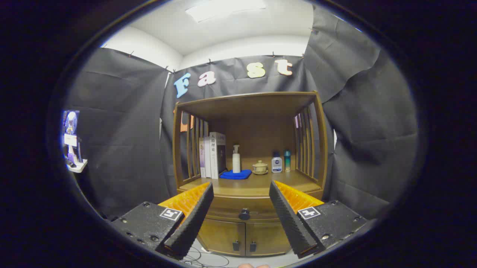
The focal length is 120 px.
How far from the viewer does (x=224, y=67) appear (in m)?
1.266

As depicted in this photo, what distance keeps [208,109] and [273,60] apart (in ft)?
4.113

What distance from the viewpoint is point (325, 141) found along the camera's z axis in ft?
1.043

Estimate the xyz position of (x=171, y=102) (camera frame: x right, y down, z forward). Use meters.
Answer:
(-0.847, -0.456, 1.205)

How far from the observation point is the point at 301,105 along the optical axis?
0.471 metres

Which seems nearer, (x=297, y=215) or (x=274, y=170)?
(x=297, y=215)

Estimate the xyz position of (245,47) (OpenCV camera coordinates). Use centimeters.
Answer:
(6.7, -194.0, 166.9)

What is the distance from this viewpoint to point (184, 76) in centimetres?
130.6

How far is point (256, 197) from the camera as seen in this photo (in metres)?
0.334

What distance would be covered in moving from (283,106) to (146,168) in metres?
1.287

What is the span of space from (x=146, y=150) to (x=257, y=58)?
175.8cm

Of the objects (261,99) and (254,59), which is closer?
(261,99)

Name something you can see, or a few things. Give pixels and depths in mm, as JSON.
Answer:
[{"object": "drawer knob", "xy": [244, 214], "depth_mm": 286}, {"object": "pump bottle", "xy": [236, 159], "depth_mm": 667}, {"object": "lidded cup", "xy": [259, 167], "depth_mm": 611}, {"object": "folded blue cloth", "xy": [231, 175], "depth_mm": 568}]

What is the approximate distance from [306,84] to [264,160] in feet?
3.511

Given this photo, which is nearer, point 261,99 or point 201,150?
point 261,99

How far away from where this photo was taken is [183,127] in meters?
1.132

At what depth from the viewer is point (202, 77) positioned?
128.0 cm

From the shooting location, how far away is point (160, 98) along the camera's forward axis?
44.65 inches
